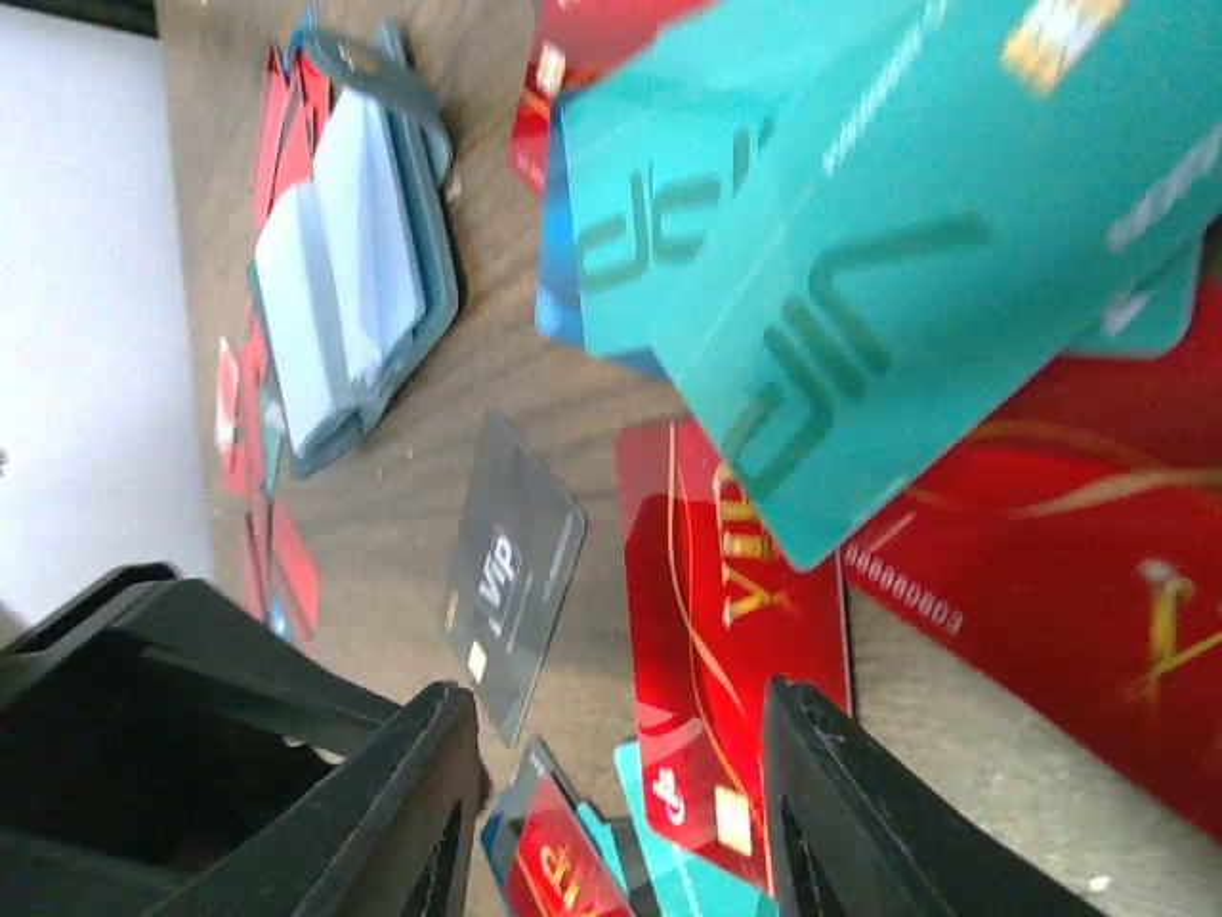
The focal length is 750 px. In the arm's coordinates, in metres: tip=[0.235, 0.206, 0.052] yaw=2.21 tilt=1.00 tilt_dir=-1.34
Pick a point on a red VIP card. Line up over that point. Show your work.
Red VIP card: at (741, 650)
Where the gripper would land: (831, 660)
Gap right in the image: about -0.019 m
Gap up in the image: about -0.004 m
Image right, in the arm's axes = (cos(yaw), sin(yaw)) = (cos(2.21), sin(2.21)) = (-0.597, 0.803)
Image up, in the arm's axes = (-sin(yaw), cos(yaw)) = (-0.803, -0.597)
Move = gap right * image right + gap up * image up = -0.019 * (-0.597, 0.803) + (-0.004) * (-0.803, -0.597) = (0.015, -0.013) m
New position = tip + move = (0.235, 0.206) + (0.015, -0.013) = (0.250, 0.193) m
Length of the move = sqrt(0.015^2 + (-0.013)^2) = 0.01985 m
Lined up before moving (within 0.02 m)? 0.01985 < 0.02, so yes
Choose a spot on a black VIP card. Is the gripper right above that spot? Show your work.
Black VIP card: at (512, 574)
Where the gripper would land: (831, 660)
Gap right in the image: about -0.105 m
Gap up in the image: about -0.008 m, after correcting for the viewing angle (in raw pixels, the point is above the landing spot)
Image right, in the arm's axes = (cos(yaw), sin(yaw)) = (cos(2.21), sin(2.21)) = (-0.597, 0.803)
Image up, in the arm's axes = (-sin(yaw), cos(yaw)) = (-0.803, -0.597)
Move = gap right * image right + gap up * image up = -0.105 * (-0.597, 0.803) + (-0.008) * (-0.803, -0.597) = (0.069, -0.080) m
New position = tip + move = (0.235, 0.206) + (0.069, -0.080) = (0.304, 0.126) m
Length of the move = sqrt(0.069^2 + (-0.080)^2) = 0.106 m
Lined up (within 0.02 m)? 0.106 >= 0.02, so no
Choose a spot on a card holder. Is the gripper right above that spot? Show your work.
Card holder: at (354, 251)
Where the gripper would land: (831, 660)
Gap right in the image: about -0.182 m
Gap up in the image: about 0.088 m
Image right, in the arm's axes = (cos(yaw), sin(yaw)) = (cos(2.21), sin(2.21)) = (-0.597, 0.803)
Image up, in the arm's axes = (-sin(yaw), cos(yaw)) = (-0.803, -0.597)
Move = gap right * image right + gap up * image up = -0.182 * (-0.597, 0.803) + 0.088 * (-0.803, -0.597) = (0.038, -0.199) m
New position = tip + move = (0.235, 0.206) + (0.038, -0.199) = (0.273, 0.007) m
Length of the move = sqrt(0.038^2 + (-0.199)^2) = 0.203 m
Lined up (within 0.02 m)? 0.203 >= 0.02, so no
